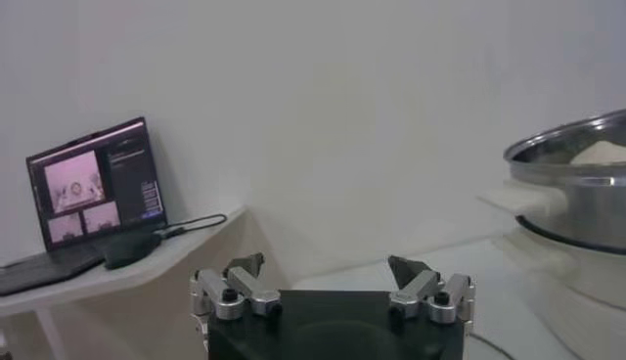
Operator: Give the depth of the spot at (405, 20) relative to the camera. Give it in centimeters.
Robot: 64.3 cm
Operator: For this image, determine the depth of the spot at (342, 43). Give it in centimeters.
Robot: 67.1 cm
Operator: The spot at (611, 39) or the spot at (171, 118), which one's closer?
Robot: the spot at (611, 39)
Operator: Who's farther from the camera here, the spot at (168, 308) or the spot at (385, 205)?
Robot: the spot at (168, 308)
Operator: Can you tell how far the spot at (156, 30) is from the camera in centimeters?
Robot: 73.7 cm
